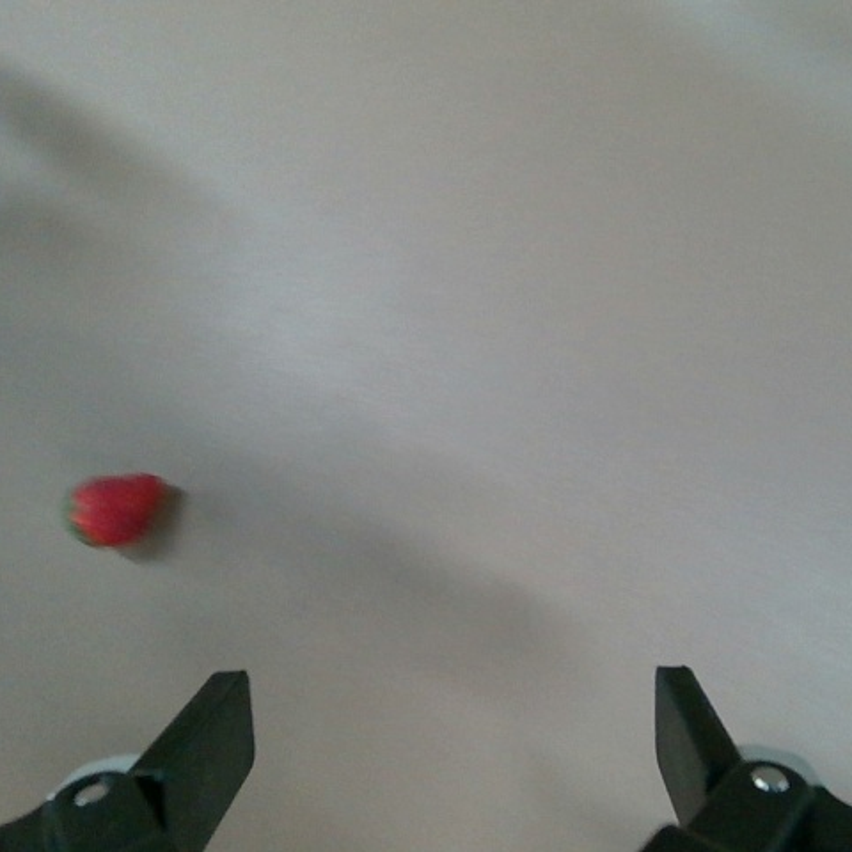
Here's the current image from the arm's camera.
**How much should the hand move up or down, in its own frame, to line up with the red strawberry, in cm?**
up by 1.0

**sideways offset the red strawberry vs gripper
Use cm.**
left by 15.4

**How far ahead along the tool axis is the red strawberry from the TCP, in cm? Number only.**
13.0

